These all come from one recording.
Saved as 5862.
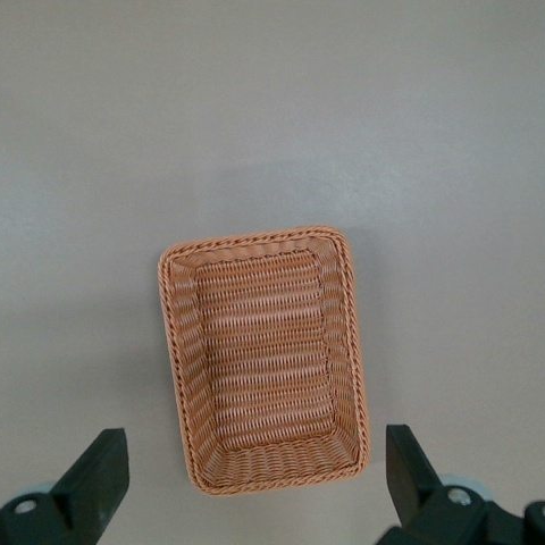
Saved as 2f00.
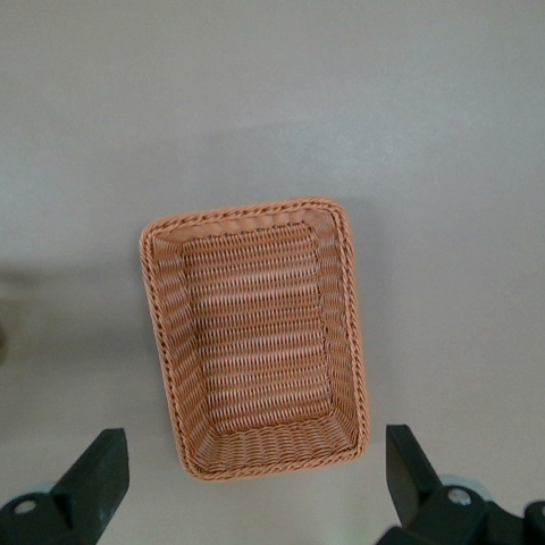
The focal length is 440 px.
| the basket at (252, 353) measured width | 24.3 cm |
